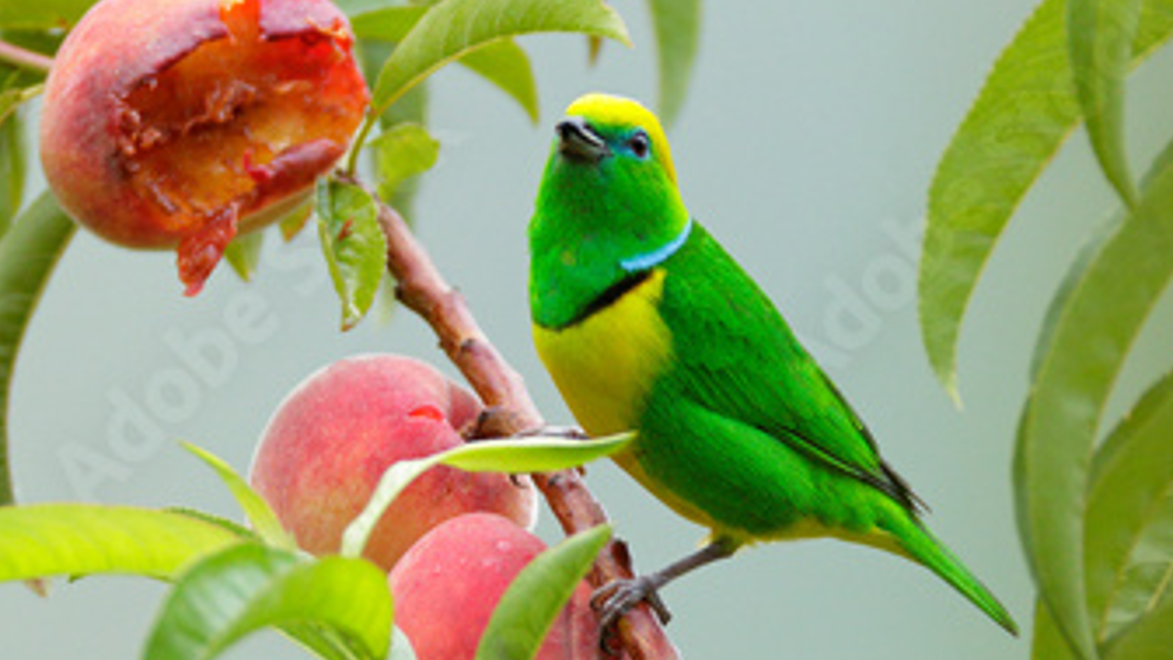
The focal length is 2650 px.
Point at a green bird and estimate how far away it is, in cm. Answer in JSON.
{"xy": [699, 368], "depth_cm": 52.1}
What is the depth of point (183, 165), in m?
0.502
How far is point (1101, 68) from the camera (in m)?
0.364
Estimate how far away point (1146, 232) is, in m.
0.371
